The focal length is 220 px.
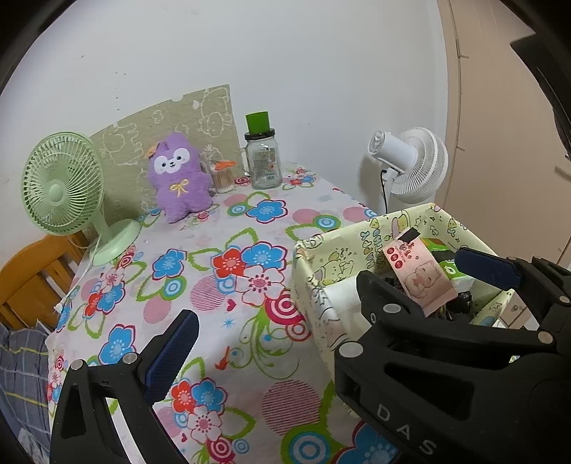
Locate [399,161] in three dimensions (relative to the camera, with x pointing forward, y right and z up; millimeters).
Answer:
(604, 363, 286)

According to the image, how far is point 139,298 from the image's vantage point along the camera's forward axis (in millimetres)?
293

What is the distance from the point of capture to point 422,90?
64.7 centimetres

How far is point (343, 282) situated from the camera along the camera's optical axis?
0.22 meters

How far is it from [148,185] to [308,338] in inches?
22.32

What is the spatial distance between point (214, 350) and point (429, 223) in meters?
0.31

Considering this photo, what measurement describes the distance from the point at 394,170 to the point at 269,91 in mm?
474

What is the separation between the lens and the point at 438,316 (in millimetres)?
177

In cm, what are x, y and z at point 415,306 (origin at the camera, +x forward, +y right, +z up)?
(7.4, 5.0, -2.2)

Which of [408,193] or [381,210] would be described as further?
[381,210]

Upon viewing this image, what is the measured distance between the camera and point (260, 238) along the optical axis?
37.5cm

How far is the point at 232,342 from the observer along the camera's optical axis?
0.23 m

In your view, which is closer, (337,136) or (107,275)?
(107,275)

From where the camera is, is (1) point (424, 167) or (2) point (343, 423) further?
(1) point (424, 167)

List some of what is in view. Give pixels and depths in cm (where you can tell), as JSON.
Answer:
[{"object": "green lid", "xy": [258, 123], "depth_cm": 42.8}, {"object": "pink tissue pack", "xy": [421, 275], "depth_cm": 16.9}, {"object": "flowered tablecloth", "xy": [221, 285], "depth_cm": 30.0}, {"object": "green desk fan", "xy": [60, 186]}, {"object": "white fan", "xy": [410, 164], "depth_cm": 60.8}, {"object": "purple plush toy", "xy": [178, 175], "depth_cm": 42.9}]

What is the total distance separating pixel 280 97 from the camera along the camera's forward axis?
1.712ft

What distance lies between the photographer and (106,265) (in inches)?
14.71

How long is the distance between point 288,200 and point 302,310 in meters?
0.29
